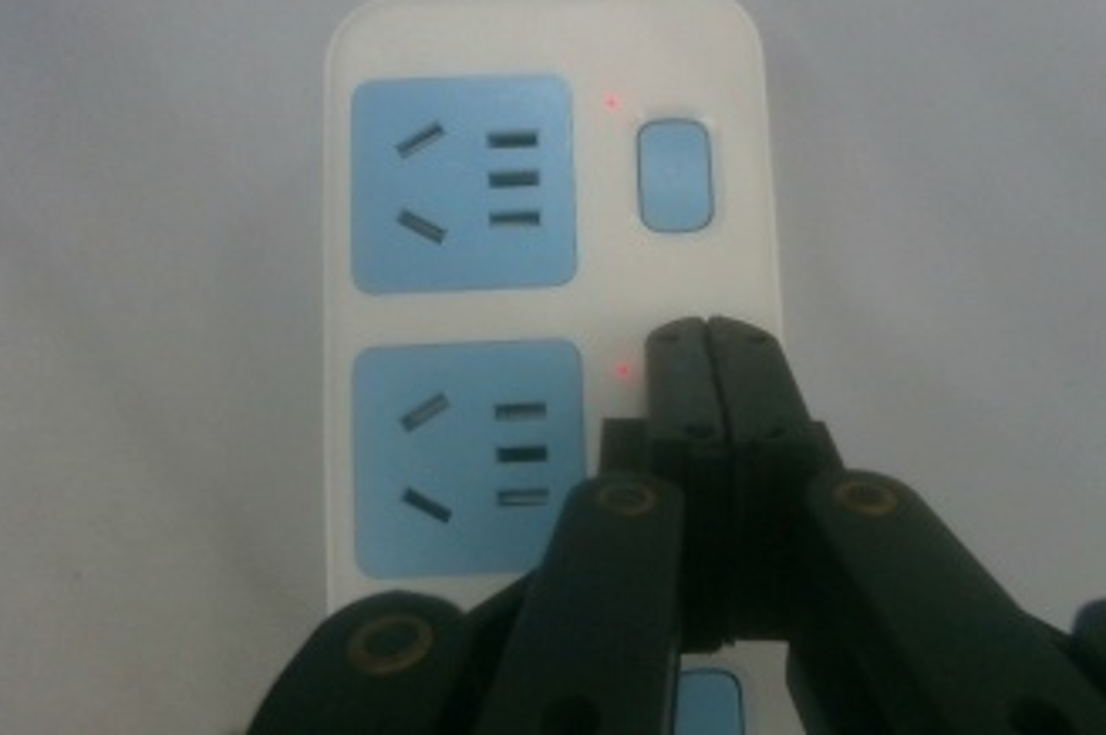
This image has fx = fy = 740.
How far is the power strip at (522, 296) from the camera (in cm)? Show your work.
Physical size ~ 6.9 cm
Edge pixels: (325, 296), (777, 296)
Apparent size = 777 - 325 = 452 px
Distance = focal length * physical size / apparent size = 740 * 6.9 / 452 = 11.3 cm
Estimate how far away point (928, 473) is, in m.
0.141
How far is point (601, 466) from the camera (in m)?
0.083
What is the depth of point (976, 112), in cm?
14.7
